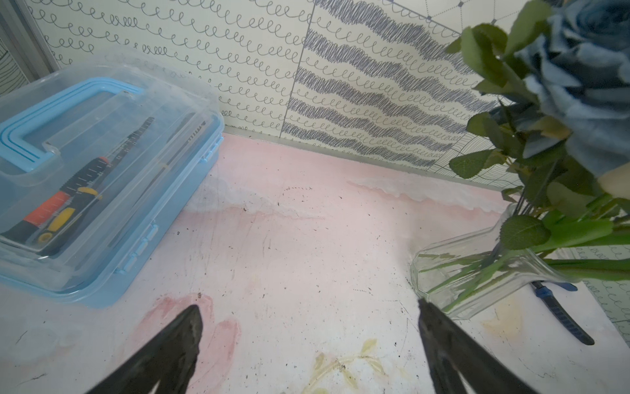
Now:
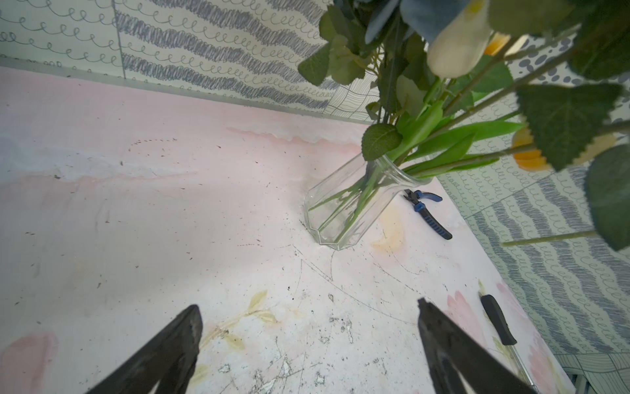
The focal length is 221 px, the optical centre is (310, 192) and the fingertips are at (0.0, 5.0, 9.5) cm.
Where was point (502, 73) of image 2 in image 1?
out of view
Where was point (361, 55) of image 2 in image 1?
[511, 156]
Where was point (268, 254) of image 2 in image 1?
[378, 305]
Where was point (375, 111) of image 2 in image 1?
[510, 195]
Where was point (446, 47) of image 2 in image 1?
[621, 178]
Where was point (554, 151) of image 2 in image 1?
out of view
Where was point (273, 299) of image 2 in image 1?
[382, 350]
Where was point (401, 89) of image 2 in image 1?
[556, 192]
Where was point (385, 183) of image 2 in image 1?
[518, 268]
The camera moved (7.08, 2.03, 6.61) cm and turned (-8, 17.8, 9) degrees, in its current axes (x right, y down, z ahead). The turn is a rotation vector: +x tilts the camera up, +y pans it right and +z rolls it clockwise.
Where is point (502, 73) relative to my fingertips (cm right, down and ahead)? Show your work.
Match in image 1: out of view, so can't triangulate
Depth by eye ≈ 16.0 cm
Right of the camera ≈ 13.9 cm
Down from the camera ≈ -8.1 cm
From the fingertips = (right, down, depth) - fingertips = (13.9, -8.1, 16.0) - (0.0, 5.0, 9.5) = (13.9, -13.1, 6.5) cm
Between the fingers? no
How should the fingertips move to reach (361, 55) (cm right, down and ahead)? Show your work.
Match in image 1: (511, 156)
Lens distortion: small, but non-square pixels can throw off triangulation
Depth by eye ≈ 19.4 cm
Right of the camera ≈ 4.5 cm
Down from the camera ≈ -11.3 cm
From the fingertips = (right, down, depth) - fingertips = (4.5, -11.3, 19.4) - (0.0, 5.0, 9.5) = (4.5, -16.3, 9.9) cm
Between the fingers? no
